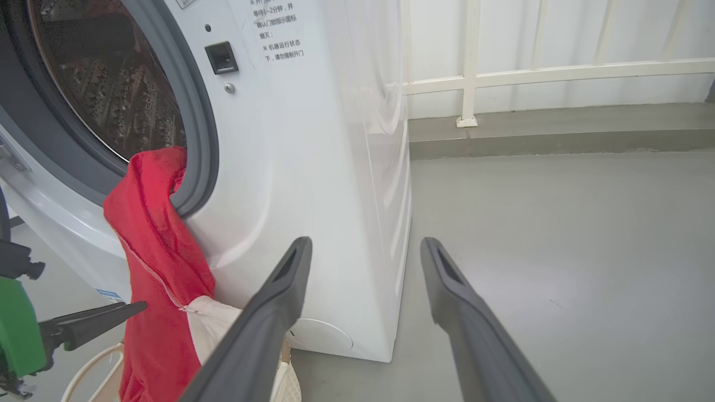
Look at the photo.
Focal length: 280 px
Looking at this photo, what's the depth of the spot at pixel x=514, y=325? 42.9 centimetres
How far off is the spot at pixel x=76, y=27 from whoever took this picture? 39.6 centimetres
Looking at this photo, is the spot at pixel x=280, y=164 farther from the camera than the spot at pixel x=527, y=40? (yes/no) no
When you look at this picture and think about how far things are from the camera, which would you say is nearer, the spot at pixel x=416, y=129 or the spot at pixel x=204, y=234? the spot at pixel x=204, y=234
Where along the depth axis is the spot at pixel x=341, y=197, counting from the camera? 23.1 centimetres
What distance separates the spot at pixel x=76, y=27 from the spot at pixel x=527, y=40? 105.7 centimetres
